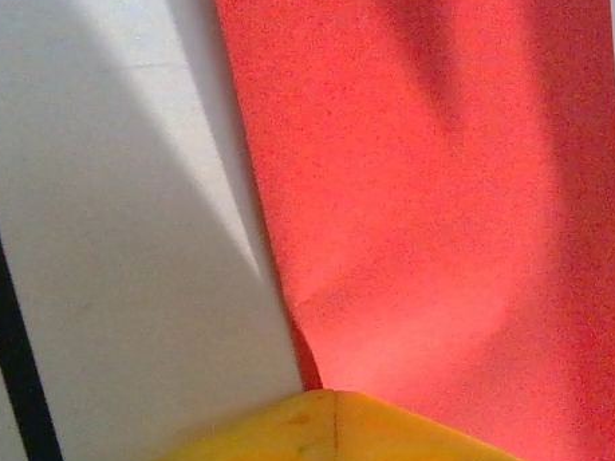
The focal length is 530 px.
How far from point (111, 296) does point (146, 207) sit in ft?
0.044

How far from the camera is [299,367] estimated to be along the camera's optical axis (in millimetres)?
91

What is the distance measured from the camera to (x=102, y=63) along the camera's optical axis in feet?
0.227

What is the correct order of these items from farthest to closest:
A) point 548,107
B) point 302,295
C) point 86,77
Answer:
point 548,107 > point 302,295 > point 86,77

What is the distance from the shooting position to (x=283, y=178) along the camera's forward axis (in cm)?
8.4

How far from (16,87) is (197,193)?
2.6cm

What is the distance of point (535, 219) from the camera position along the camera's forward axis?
4.51 inches

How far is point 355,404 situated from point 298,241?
0.027 m

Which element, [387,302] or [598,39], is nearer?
[387,302]

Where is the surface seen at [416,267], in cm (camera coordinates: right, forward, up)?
(2.1, 10.0, -0.7)

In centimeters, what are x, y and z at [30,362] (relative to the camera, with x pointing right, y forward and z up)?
(-3.6, 7.0, -1.7)

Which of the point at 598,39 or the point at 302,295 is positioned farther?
the point at 598,39

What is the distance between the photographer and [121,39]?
2.75 inches

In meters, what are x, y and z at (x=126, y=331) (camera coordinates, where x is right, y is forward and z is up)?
(-0.026, 0.076, -0.014)

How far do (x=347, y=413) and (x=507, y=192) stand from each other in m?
0.058

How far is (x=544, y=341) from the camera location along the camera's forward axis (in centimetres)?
12.2

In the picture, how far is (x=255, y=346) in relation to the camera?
86 mm

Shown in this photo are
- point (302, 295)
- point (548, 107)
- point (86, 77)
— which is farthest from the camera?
point (548, 107)

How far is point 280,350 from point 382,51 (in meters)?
0.053

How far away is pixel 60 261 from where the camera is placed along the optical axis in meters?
0.070

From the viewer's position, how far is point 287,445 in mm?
72

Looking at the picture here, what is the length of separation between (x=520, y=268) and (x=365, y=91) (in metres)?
0.055

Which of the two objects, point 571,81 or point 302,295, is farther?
point 571,81
